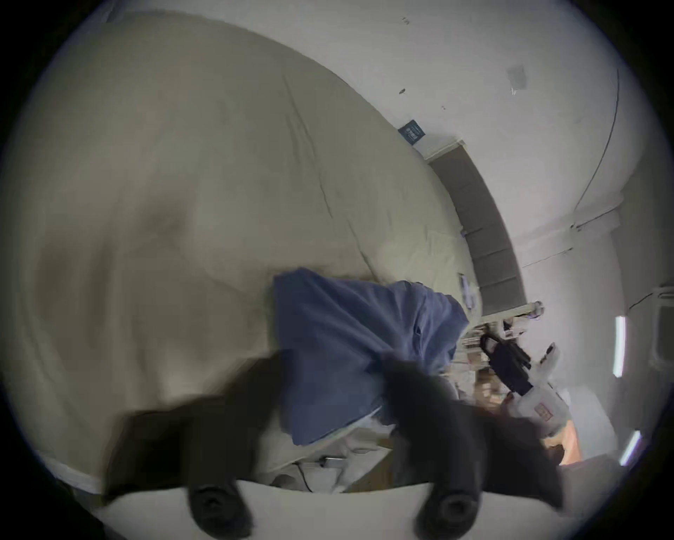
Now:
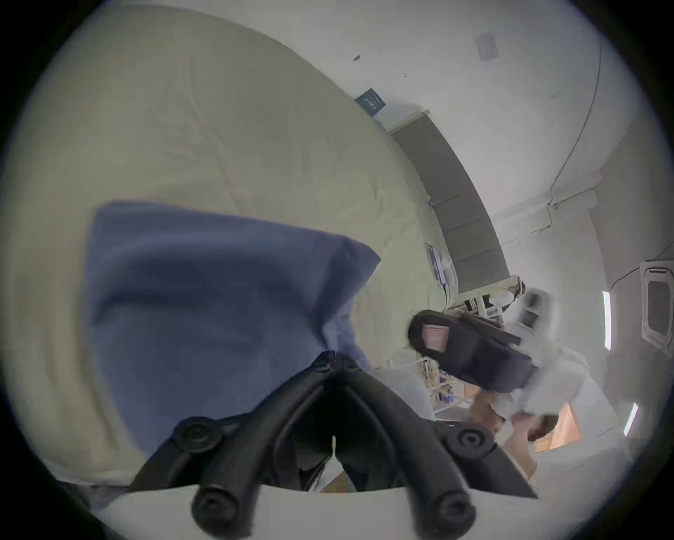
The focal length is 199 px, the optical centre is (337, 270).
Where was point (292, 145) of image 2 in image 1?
[380, 203]
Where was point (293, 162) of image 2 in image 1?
[383, 220]
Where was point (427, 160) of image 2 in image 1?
[460, 190]
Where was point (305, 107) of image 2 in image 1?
[377, 157]
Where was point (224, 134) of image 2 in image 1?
[345, 199]
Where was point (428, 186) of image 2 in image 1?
[461, 215]
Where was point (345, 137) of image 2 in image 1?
[404, 183]
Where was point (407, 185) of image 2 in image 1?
[445, 218]
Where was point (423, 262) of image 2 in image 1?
[456, 290]
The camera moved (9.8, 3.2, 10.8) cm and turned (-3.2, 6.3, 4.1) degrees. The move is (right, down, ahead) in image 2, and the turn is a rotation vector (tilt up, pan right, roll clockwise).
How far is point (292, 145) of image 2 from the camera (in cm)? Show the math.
Same point in image 1: (380, 203)
Lens distortion: too large to triangulate
Estimated depth ~ 25.1 cm
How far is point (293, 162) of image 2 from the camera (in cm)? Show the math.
Same point in image 1: (383, 220)
Lens distortion: too large to triangulate
Estimated depth ~ 24.3 cm
